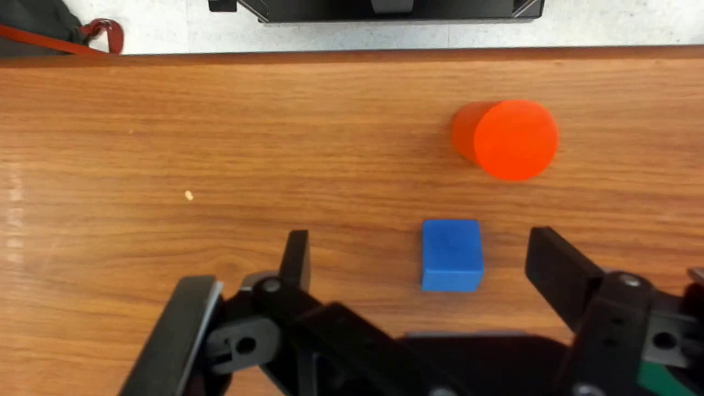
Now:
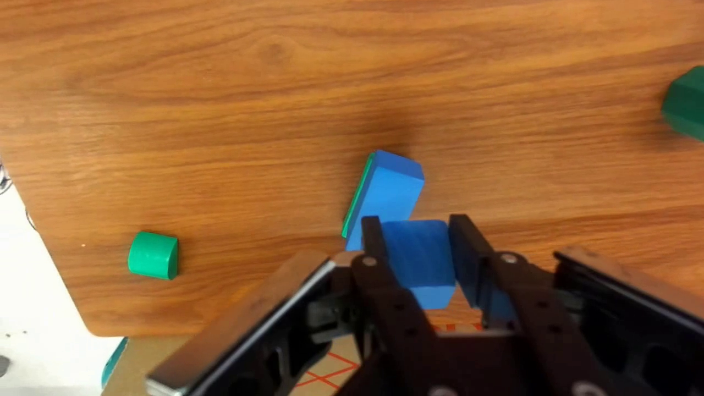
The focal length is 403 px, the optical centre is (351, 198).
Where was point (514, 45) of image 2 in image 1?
[469, 299]
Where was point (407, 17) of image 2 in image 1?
[364, 258]
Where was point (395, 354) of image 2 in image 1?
on the gripper
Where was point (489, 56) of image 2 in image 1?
[444, 305]
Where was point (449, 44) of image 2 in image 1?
[404, 288]
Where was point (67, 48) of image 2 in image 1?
[32, 236]
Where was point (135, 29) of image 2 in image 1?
[100, 230]
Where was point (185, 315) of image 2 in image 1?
out of view
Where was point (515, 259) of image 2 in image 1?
on the gripper
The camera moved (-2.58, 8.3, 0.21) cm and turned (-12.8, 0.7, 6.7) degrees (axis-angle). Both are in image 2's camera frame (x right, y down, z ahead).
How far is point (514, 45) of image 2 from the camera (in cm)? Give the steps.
Same point in image 1: (469, 299)
Lens distortion: small
Corrected for the turn = (469, 299) rotated by (12.8, -0.7, -6.7) degrees = (466, 193)
Shift in y = 193 - 45 = 148 px
Pixels from centre = 193 - 198 = -5 px
Depth = (focal length × move down - pixels from centre × move ahead) / shift = (403 × 8.3 - (-5) × 0.21) / 148 = (3344.9 - (-1.05)) / 148 = 3345.95 / 148 = 22.6 cm
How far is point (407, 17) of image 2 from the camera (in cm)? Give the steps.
Same point in image 1: (364, 258)
Lens distortion: small
Corrected for the turn = (364, 258) rotated by (12.8, -0.7, -6.7) degrees = (361, 166)
Shift in y = 166 - 17 = 149 px
Pixels from centre = 166 - 198 = -32 px
Depth = (focal length × move down - pixels from centre × move ahead) / shift = (403 × 8.3 - (-32) × 0.21) / 149 = (3344.9 - (-6.72)) / 149 = 3351.62 / 149 = 22.5 cm
